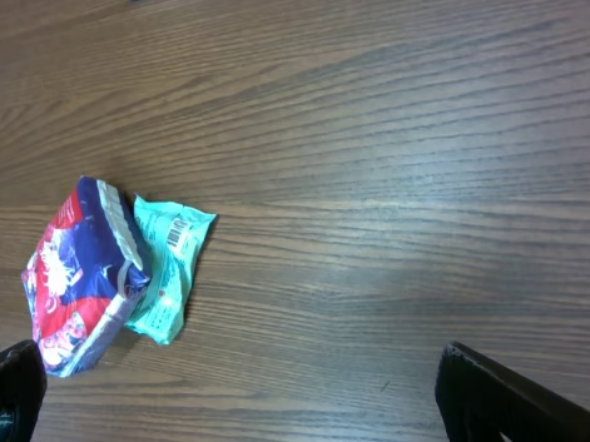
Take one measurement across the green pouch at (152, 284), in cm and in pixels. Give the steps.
Physical size ≈ 12.1 cm
Endpoints: (138, 332), (176, 203)
Size in the image = √((176 - 138)² + (332 - 203)²) = 134 px
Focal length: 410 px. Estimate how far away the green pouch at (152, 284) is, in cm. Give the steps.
Distance = focal length · physical size / size in the image = 410 · 12.1 / 134 = 37.0 cm
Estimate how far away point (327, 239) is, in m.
0.329
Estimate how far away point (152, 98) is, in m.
0.404
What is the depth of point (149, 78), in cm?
40.6
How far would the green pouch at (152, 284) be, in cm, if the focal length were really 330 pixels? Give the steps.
Distance = focal length · physical size / size in the image = 330 · 12.1 / 134 = 29.8 cm
